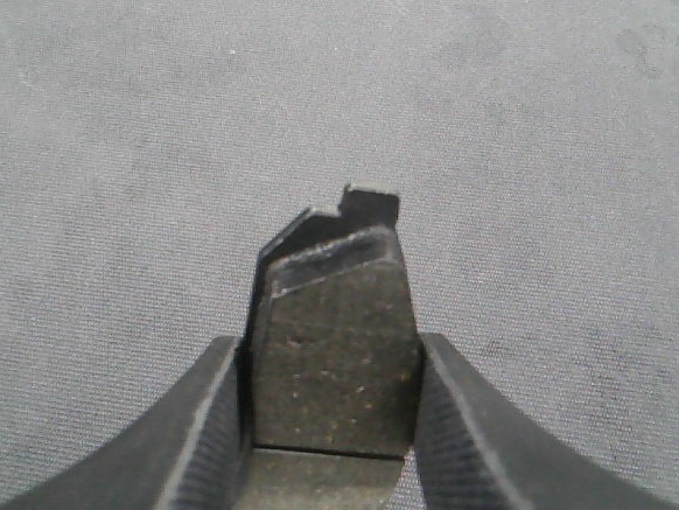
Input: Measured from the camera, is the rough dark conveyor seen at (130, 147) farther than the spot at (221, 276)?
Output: Yep
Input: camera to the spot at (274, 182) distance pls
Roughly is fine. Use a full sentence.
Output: The camera is separated from the spot at (274, 182) by 357 mm.
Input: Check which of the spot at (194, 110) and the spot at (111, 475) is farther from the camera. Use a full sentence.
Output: Depth comparison of the spot at (194, 110) and the spot at (111, 475): the farther is the spot at (194, 110).
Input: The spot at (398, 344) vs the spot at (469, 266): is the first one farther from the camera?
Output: Nope
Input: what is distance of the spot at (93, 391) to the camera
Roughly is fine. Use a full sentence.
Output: In this image, the depth of the spot at (93, 391) is roughly 278 mm.
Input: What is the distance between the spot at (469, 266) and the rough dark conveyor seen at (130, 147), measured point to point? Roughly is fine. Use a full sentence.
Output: The segment joining the spot at (469, 266) and the rough dark conveyor seen at (130, 147) has a length of 227 mm.
